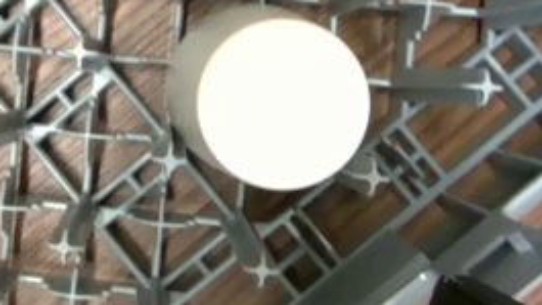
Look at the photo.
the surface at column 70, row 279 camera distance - 32.1 cm
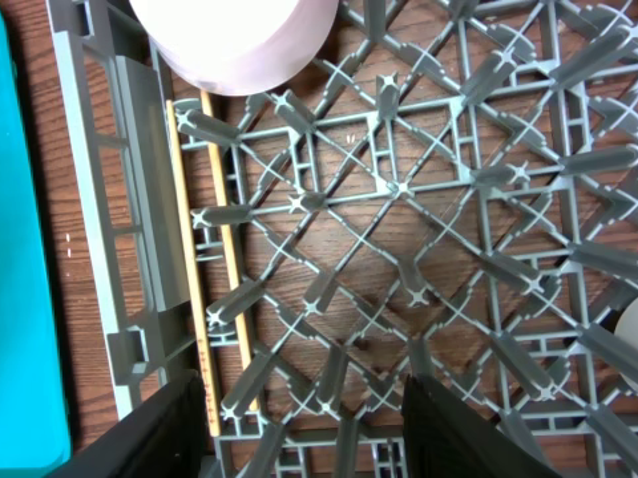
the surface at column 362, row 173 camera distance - 29.4 cm
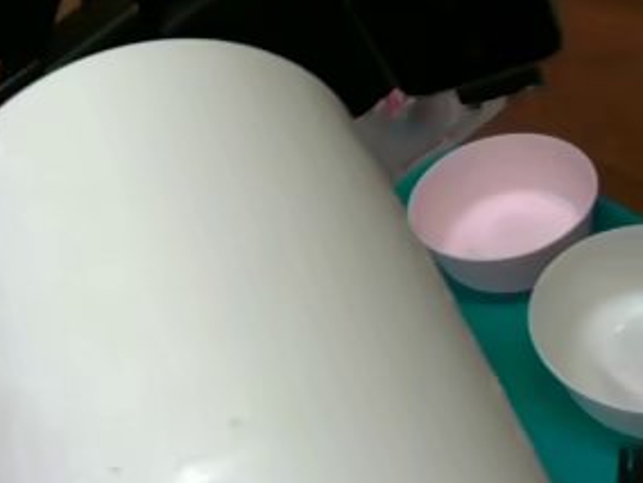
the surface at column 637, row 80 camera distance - 59.3 cm
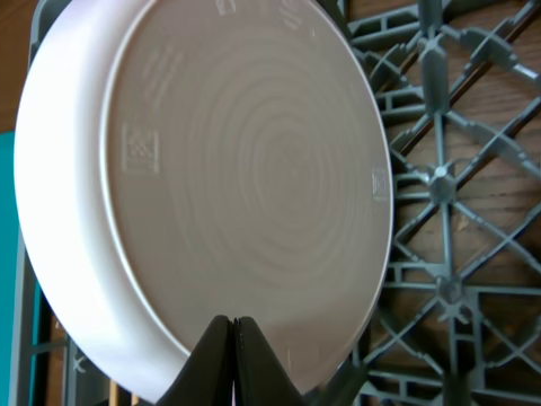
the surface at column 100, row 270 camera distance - 9.3 cm
